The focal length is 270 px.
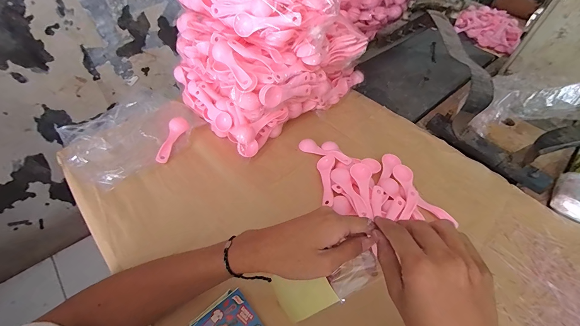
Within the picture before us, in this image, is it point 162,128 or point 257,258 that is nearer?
point 257,258

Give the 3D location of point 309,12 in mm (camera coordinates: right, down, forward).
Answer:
(32, -251, 452)

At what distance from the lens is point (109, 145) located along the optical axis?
1.628 feet

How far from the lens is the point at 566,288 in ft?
1.258

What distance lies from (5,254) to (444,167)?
5.456 feet

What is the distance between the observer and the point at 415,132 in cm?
60.3

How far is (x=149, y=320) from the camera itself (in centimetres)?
32.2

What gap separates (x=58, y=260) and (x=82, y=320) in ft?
4.351

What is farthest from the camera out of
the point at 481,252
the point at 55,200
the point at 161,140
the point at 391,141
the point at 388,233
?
the point at 55,200

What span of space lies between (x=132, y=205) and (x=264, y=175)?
0.221 meters

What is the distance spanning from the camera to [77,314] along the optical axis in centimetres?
30.4

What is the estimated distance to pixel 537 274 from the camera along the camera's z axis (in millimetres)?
398

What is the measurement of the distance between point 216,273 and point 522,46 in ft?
2.683

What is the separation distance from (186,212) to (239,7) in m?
0.351

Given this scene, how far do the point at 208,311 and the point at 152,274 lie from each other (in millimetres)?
88

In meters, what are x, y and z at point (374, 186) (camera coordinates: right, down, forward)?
(0.141, 0.039, 0.452)

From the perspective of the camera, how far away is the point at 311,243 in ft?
0.881

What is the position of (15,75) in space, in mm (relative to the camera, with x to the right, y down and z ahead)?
(-834, -265, 823)

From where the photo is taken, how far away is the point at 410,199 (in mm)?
451

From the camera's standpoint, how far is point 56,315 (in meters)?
0.305

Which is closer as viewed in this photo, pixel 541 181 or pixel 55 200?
pixel 541 181

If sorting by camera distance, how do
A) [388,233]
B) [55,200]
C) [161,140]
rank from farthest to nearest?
1. [55,200]
2. [161,140]
3. [388,233]

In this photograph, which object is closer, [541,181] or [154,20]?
[541,181]
